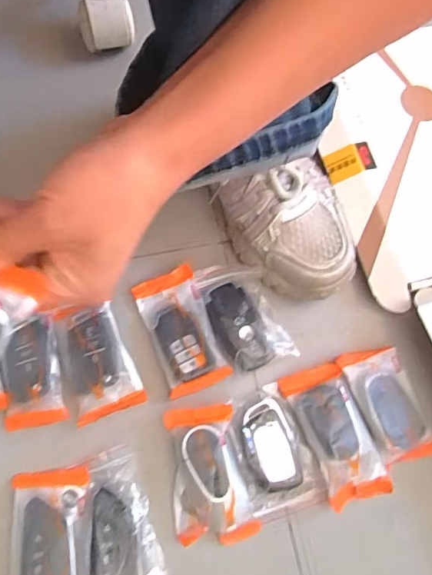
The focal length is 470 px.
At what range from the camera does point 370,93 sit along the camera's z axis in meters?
0.450

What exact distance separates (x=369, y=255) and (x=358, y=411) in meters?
0.134

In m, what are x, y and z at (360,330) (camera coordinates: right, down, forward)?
(0.129, 0.038, 0.417)

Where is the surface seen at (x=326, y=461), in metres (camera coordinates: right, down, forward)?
(0.085, 0.135, 0.363)

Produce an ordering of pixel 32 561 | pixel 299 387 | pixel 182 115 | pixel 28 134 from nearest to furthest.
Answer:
pixel 182 115 < pixel 32 561 < pixel 299 387 < pixel 28 134

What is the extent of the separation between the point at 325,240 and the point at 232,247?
8.4 cm

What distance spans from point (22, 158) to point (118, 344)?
0.756 ft

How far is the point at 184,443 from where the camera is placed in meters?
0.354

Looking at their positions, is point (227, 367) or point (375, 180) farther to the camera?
point (375, 180)

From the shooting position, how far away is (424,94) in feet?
1.510

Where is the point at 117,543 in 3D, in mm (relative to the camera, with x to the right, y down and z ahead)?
(-70, 182, 334)

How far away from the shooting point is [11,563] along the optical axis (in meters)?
0.330

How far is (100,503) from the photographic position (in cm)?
34.5

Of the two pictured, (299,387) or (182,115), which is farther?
(299,387)

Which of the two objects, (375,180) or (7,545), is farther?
(375,180)

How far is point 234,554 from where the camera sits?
35.2 cm

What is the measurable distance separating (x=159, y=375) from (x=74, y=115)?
0.293m

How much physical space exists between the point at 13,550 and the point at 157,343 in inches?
7.00

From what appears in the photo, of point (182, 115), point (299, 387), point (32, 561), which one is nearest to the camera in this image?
point (182, 115)

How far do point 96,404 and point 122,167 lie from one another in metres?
0.222

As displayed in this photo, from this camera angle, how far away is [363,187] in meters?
0.427

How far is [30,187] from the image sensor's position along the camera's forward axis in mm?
469

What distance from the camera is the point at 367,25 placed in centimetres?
19.8
